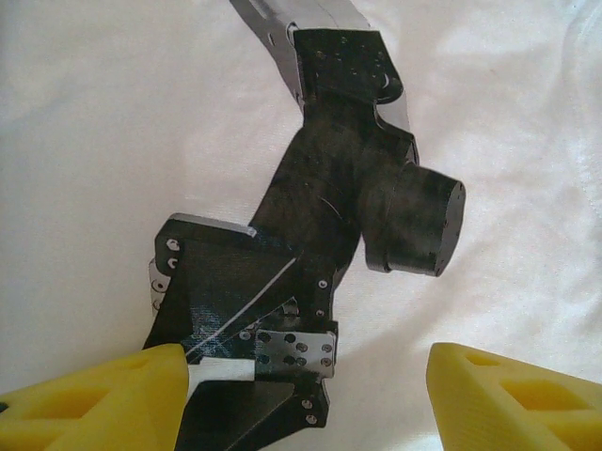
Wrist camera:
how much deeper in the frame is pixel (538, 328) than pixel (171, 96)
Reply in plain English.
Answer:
Relative to the camera, pixel (538, 328) is deeper than pixel (171, 96) by 2.6 cm.
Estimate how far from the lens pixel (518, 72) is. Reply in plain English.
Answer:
From the viewpoint of this photo, pixel (518, 72) is 16.5 cm away.
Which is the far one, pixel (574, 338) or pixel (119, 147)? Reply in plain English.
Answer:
Between pixel (574, 338) and pixel (119, 147), the more distant from the lens is pixel (574, 338).
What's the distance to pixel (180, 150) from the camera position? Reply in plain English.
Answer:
The distance between the lens and pixel (180, 150) is 12.7 cm.
